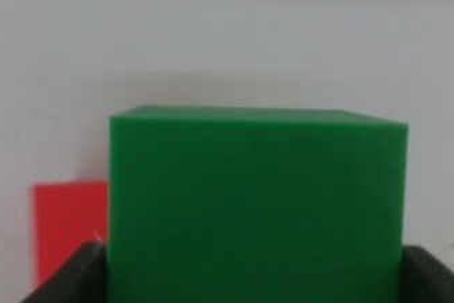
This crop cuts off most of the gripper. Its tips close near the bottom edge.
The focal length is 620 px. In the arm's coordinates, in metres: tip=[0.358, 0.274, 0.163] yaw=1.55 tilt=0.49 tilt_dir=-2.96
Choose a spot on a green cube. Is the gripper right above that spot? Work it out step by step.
Green cube: at (257, 192)
Spot straight below the gripper: (247, 288)
Gap right in the picture ~ 0.003 m
Gap up in the picture ~ 0.018 m
Picture right, in the arm's axes = (cos(yaw), sin(yaw)) = (cos(1.55), sin(1.55)) = (0.021, 1.000)
Picture up, in the arm's axes = (-sin(yaw), cos(yaw)) = (-1.000, 0.021)
Move = gap right * picture right + gap up * picture up = 0.003 * (0.021, 1.000) + 0.018 * (-1.000, 0.021) = (-0.018, 0.003) m
Goal = tip + move = (0.358, 0.274) + (-0.018, 0.003) = (0.340, 0.277) m
Length of the move = sqrt((-0.018)**2 + 0.003**2) = 0.018 m
Lined up (within 0.02 m)? 0.018 < 0.02, so yes
